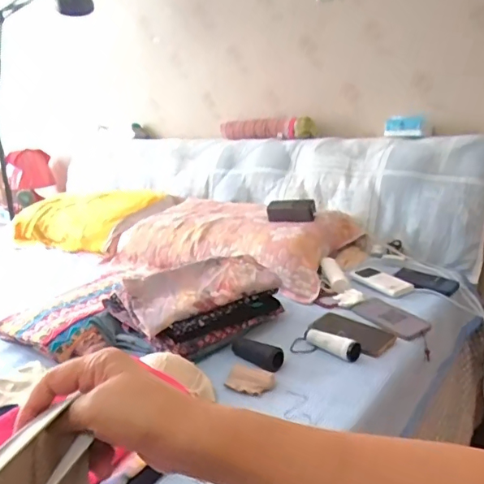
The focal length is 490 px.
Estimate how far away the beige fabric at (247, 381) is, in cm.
81.7
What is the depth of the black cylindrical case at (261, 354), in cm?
89.5
